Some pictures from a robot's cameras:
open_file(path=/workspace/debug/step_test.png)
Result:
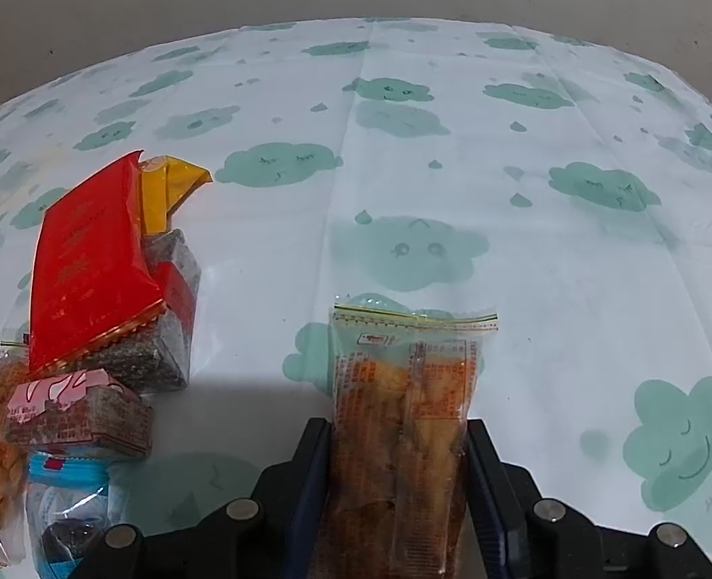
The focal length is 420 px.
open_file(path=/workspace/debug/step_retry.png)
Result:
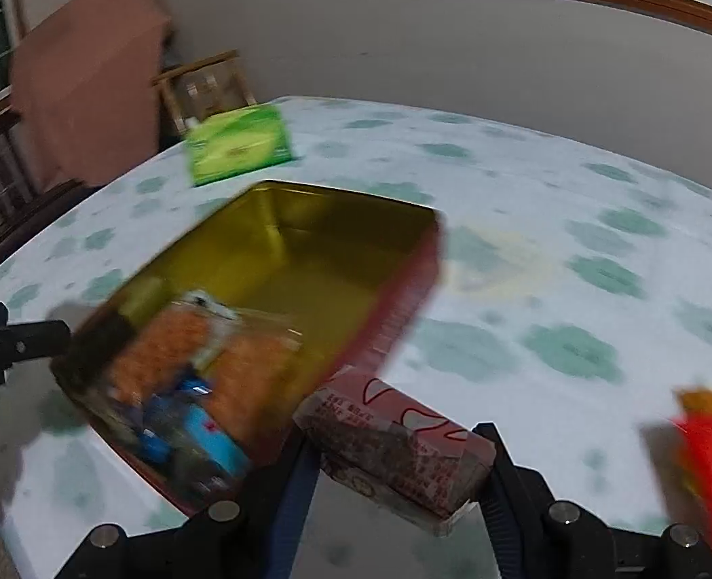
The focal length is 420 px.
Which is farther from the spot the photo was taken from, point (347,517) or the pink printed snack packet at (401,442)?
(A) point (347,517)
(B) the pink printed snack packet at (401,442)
(A) point (347,517)
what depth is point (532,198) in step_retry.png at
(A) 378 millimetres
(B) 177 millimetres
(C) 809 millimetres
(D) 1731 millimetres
(A) 378 millimetres
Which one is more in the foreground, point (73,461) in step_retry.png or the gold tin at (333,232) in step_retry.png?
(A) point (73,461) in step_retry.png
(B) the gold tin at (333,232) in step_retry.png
(A) point (73,461) in step_retry.png
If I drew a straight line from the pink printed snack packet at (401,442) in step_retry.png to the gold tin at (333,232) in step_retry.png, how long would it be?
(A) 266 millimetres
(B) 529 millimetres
(A) 266 millimetres
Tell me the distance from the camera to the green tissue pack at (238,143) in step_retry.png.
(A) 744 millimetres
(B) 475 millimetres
(B) 475 millimetres
